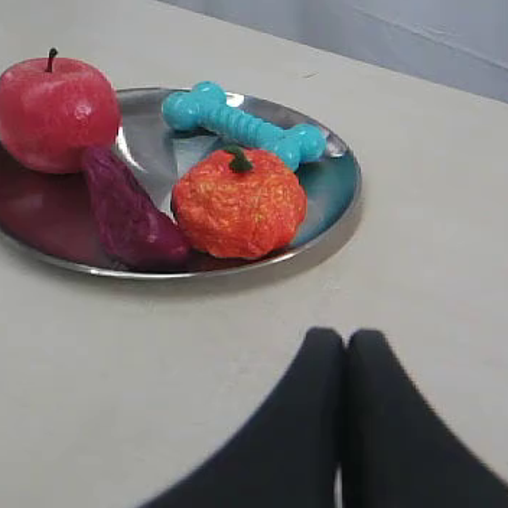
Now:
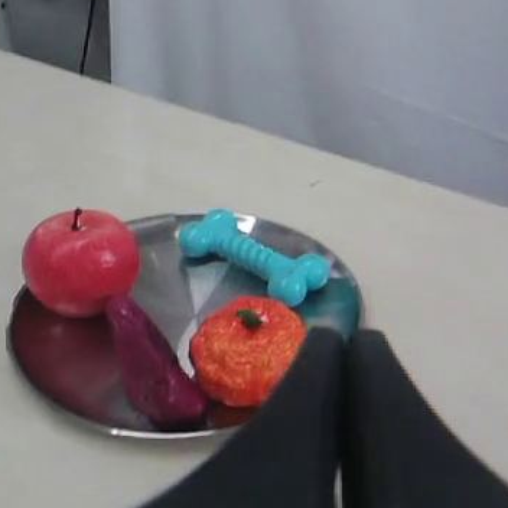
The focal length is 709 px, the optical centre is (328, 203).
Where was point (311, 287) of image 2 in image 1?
[304, 158]
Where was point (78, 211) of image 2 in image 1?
[53, 54]
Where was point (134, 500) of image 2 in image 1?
[108, 337]
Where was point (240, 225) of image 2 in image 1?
[229, 101]
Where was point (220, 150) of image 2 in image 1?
[209, 42]
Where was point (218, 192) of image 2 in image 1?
[207, 78]
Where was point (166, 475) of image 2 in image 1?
[144, 316]
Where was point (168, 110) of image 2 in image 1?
[155, 6]
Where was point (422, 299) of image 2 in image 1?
[422, 177]
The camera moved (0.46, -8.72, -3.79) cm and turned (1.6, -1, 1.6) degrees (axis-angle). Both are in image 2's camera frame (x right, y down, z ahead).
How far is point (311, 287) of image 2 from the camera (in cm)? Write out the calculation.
Match in image 1: (304, 158)
Lens distortion: small
Corrected for the turn = (304, 158) rotated by (-1.6, 1, -1.6) degrees = (315, 178)
Disparity in y = 178 − 287 = -109 px
Pixels from centre = 178 − 203 = -25 px
Depth = (focal length × move down − pixels from centre × move ahead) ÷ disparity = (709 × (-8.72) − (-25) × (-3.79)) ÷ (-109) = (-6182.48 − 94.75) ÷ (-109) = -6277.23 ÷ (-109) = 57.6 cm
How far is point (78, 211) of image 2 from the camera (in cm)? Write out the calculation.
Match in image 1: (53, 54)
Lens distortion: small
Corrected for the turn = (53, 54) rotated by (-1.6, 1, -1.6) degrees = (65, 83)
Disparity in y = 83 − 211 = -128 px
Pixels from centre = 83 − 203 = -120 px
Depth = (focal length × move down − pixels from centre × move ahead) ÷ disparity = (709 × (-8.72) − (-120) × (-3.79)) ÷ (-128) = (-6182.48 − 454.8) ÷ (-128) = -6637.28 ÷ (-128) = 51.9 cm
